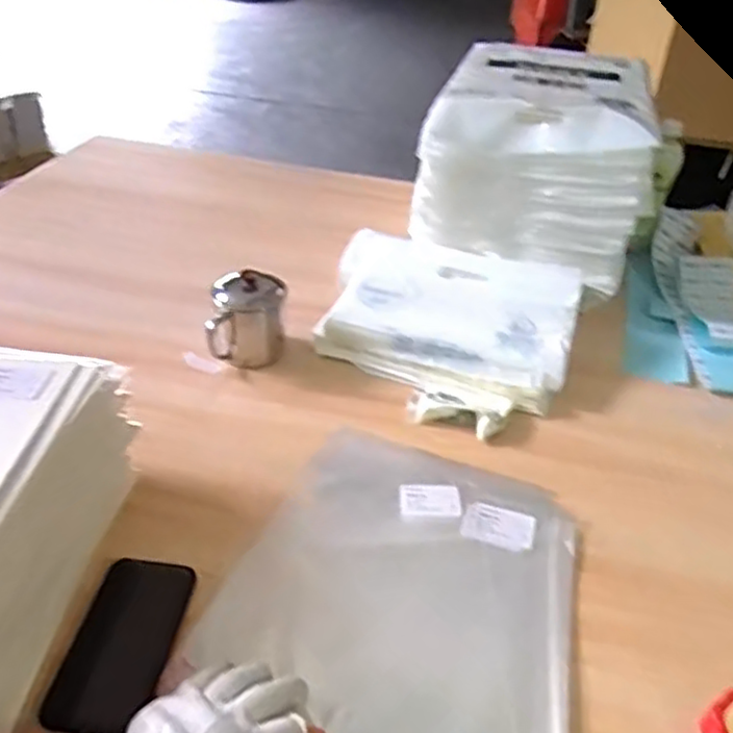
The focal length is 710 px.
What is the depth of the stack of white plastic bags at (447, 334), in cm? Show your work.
Edges: (313, 328), (565, 379)
True size ≈ 32.6 cm
Apparent size = √((565 - 313)² + (379 - 328)²) = 257 px
Distance = focal length · true size / apparent size = 710 · 32.6 / 257 = 90.1 cm
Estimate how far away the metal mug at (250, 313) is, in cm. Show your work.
Edges: (246, 268), (246, 368)
True size ≈ 12.4 cm
Apparent size = 368 - 268 = 100 px
Distance = focal length · true size / apparent size = 710 · 12.4 / 100 = 88.0 cm
